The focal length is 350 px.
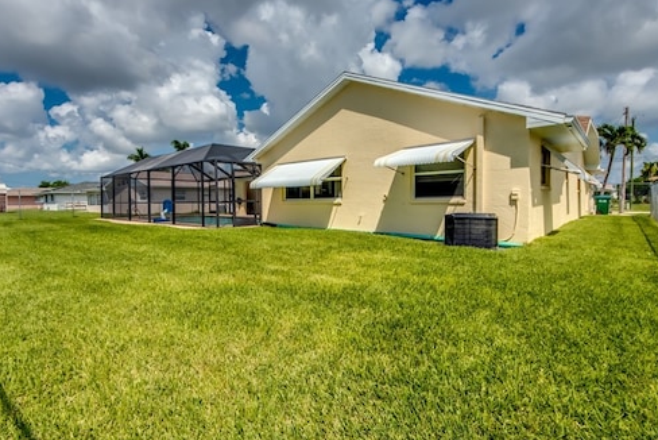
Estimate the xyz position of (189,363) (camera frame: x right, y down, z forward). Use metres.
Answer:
(-1.64, 1.68, 4.09)

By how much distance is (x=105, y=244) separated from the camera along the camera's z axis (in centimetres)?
1309

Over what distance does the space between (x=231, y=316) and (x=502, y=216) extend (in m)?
10.4

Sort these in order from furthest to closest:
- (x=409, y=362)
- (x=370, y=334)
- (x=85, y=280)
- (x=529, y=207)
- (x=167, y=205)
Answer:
1. (x=167, y=205)
2. (x=529, y=207)
3. (x=85, y=280)
4. (x=370, y=334)
5. (x=409, y=362)

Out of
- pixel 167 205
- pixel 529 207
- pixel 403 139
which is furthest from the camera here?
pixel 167 205

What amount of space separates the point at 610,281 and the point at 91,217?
38244 mm

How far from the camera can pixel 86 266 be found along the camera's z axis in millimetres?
9202

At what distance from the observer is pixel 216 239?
46.4 ft

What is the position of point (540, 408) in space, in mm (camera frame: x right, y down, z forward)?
(1904, 1698, 3240)

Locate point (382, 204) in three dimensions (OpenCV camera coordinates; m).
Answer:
(2.28, -0.68, 15.13)

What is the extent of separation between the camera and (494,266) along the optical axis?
8.67m

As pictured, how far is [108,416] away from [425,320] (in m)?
4.05

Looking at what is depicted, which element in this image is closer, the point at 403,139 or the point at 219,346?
the point at 219,346

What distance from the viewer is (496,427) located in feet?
9.88

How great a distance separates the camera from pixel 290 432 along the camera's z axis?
296 cm

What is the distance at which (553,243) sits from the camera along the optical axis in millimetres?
12428

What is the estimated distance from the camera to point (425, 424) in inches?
120

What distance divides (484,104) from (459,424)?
449 inches

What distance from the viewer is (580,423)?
3049 millimetres

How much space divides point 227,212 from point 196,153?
5.02 m

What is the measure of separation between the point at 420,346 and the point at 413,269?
4.11 m

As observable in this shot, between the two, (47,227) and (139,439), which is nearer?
(139,439)
